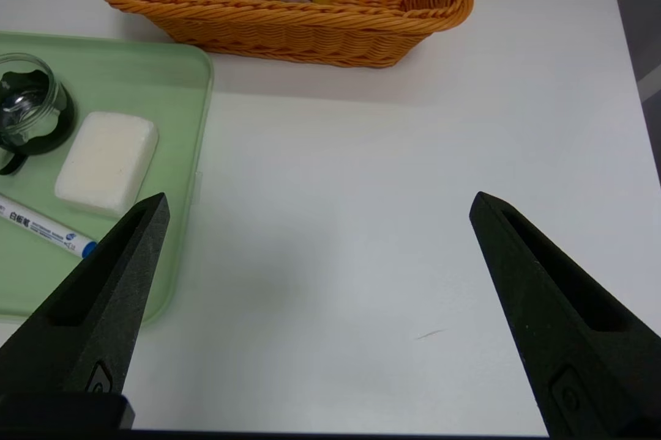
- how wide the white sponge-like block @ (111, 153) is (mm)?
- Roughly 64 millimeters.
